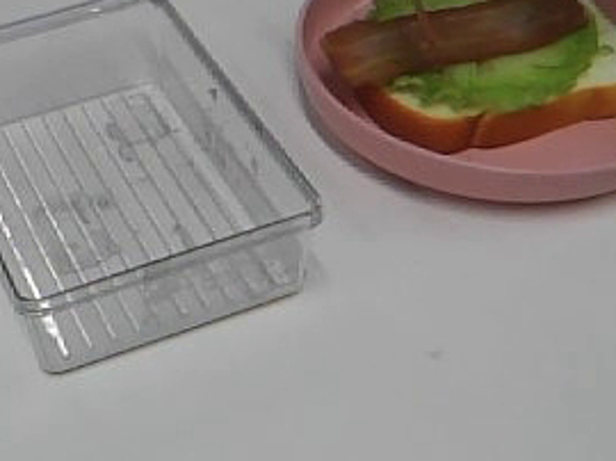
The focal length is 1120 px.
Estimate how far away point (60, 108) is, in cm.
59.1
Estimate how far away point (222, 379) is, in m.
0.466
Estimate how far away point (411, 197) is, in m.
0.533
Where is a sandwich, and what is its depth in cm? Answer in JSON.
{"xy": [509, 58], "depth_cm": 54.8}
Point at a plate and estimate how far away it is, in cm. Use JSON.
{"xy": [585, 160], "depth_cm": 53.5}
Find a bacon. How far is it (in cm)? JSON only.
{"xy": [368, 53], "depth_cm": 55.0}
